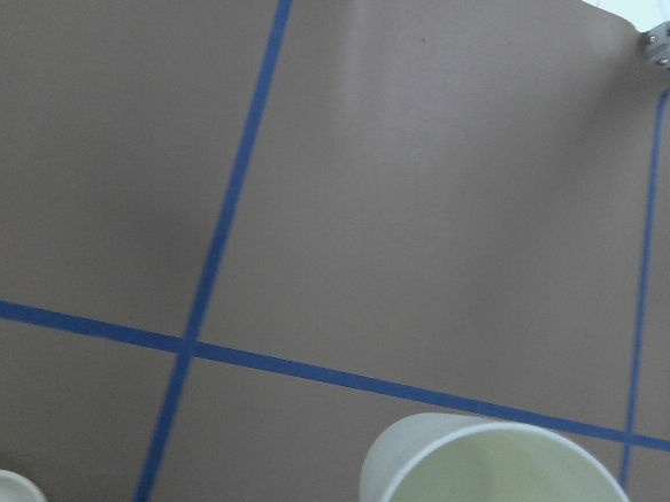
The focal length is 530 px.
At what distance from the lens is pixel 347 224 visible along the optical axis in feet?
1.275

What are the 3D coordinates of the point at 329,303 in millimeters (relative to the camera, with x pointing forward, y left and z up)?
(374, 4, -37)

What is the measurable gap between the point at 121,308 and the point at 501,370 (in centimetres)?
28.1

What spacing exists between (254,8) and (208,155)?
0.390ft

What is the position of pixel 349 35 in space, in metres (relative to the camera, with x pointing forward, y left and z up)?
(0.415, -0.011, 0.167)

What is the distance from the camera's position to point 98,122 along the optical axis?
0.339 m

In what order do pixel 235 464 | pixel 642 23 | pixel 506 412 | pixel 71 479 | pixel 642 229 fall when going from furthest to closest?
1. pixel 642 23
2. pixel 642 229
3. pixel 506 412
4. pixel 235 464
5. pixel 71 479

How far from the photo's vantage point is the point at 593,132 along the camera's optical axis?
0.490 m

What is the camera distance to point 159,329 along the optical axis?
1.089 ft

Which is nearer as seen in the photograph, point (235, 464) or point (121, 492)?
point (121, 492)

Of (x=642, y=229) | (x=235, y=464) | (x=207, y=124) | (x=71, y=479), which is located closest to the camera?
(x=71, y=479)

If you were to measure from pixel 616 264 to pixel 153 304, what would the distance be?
39.0 cm

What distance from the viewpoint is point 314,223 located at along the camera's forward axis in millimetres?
380

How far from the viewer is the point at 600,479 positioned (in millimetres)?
198

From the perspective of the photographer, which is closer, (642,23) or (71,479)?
(71,479)

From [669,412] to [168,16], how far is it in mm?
520

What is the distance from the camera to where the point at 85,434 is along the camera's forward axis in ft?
1.008

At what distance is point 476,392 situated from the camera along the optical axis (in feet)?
1.327

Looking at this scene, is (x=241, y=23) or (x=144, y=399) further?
(x=241, y=23)

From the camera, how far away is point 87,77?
13.45 inches

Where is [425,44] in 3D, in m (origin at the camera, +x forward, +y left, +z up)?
(0.440, -0.074, 0.169)

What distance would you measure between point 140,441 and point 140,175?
0.165m

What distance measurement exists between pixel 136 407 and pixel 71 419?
1.39 inches
